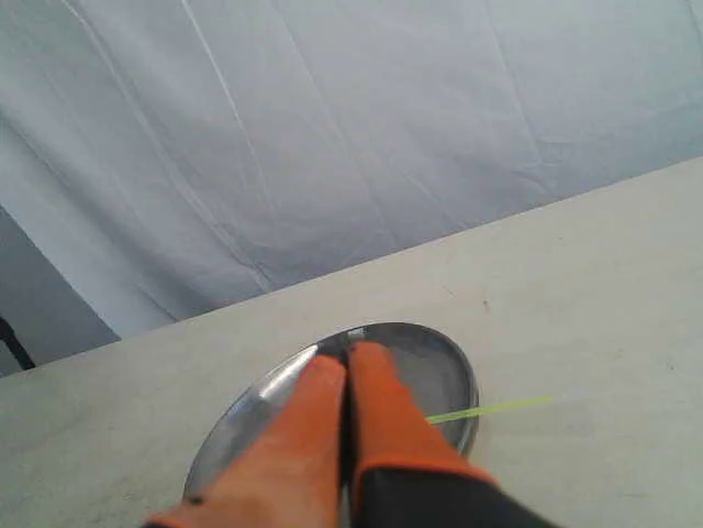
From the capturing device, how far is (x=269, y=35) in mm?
719

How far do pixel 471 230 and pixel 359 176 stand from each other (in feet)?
0.666

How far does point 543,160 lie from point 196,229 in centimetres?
55.0

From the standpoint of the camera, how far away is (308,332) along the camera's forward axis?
63.5cm

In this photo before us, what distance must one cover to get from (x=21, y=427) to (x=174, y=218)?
0.370 meters

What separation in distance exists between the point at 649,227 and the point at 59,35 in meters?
0.778

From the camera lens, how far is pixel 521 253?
1.897ft

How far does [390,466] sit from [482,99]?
69.7 cm

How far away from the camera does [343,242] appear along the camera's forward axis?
861 mm

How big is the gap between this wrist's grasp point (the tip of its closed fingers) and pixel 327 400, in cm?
3.1

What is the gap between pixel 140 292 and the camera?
0.996 m

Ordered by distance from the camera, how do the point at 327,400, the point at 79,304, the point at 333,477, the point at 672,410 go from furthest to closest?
the point at 79,304, the point at 672,410, the point at 327,400, the point at 333,477

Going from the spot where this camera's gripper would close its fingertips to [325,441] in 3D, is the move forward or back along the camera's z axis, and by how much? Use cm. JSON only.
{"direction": "back", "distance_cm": 4.2}

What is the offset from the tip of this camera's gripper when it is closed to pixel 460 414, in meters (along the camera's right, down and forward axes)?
(0.081, 0.094, 0.276)

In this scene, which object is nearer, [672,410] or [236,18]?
[672,410]

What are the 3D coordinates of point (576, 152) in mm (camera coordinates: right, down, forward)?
(298, -117, 718)

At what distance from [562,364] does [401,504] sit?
388mm

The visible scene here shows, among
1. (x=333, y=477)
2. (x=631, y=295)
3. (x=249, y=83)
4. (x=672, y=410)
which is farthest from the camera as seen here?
(x=249, y=83)

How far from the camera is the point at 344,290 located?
69.0 centimetres

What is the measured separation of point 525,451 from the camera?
36.0cm

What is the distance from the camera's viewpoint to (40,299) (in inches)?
39.58

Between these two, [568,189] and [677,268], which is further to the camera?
[568,189]

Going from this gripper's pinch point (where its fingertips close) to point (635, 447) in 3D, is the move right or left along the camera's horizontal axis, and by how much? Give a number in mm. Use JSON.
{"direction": "right", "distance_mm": 172}

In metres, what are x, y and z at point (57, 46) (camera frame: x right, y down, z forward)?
(-0.411, -0.274, 0.769)

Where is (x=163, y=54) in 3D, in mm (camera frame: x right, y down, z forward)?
(-259, -258, 754)

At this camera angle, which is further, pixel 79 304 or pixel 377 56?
pixel 79 304

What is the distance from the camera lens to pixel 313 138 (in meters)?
0.783
